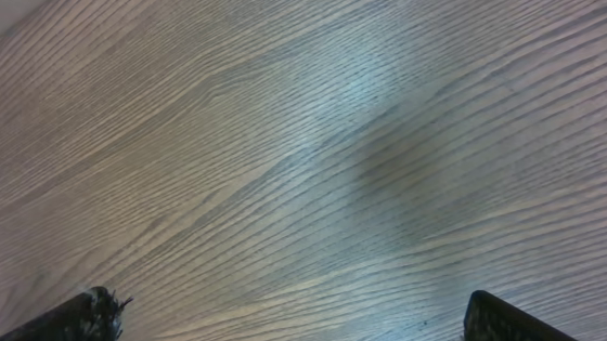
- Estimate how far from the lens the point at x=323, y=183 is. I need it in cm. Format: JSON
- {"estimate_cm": 32.9}
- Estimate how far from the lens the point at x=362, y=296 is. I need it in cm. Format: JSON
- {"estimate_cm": 33.6}
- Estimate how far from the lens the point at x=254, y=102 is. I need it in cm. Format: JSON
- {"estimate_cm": 33.2}
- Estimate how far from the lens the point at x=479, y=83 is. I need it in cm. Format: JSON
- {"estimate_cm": 29.3}
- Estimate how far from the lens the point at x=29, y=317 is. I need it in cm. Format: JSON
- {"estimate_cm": 42.3}
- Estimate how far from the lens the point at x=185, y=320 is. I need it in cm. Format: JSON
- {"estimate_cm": 37.9}
